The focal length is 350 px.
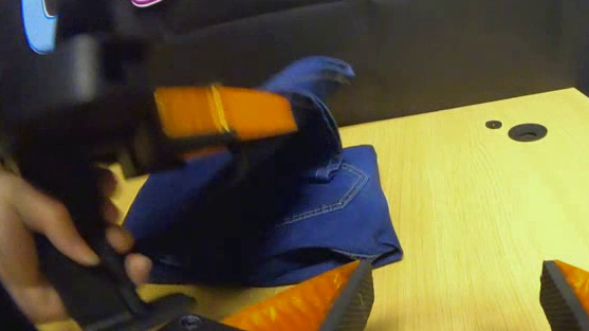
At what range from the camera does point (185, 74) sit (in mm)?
561

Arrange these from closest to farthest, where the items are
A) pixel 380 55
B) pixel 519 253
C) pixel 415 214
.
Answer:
pixel 519 253 < pixel 415 214 < pixel 380 55

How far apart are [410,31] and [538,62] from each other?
22.1 centimetres

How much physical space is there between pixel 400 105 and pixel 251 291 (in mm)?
394

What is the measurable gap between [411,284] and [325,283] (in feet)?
0.48

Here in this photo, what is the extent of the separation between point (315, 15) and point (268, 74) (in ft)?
0.44

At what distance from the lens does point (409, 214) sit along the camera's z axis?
1.080ft

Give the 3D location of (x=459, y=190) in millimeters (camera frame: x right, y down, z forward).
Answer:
(172, 34, 327)

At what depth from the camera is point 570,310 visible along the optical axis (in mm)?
77

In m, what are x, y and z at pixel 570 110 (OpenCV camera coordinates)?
(0.391, -0.084, 0.361)

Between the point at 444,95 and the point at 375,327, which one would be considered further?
the point at 444,95

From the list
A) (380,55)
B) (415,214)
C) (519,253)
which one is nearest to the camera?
(519,253)

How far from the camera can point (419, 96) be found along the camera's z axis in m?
0.50

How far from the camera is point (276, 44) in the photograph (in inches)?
19.35

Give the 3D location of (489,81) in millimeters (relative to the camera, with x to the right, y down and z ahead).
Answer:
(301, -149, 452)

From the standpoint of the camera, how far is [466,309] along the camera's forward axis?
207 mm

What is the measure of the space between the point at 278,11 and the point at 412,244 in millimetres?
395

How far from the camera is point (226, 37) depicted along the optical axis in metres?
0.50

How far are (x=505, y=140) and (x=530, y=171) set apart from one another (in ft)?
0.28

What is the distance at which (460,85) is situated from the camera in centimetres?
46.9

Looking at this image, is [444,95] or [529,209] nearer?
[529,209]

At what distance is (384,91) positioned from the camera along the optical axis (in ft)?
1.68
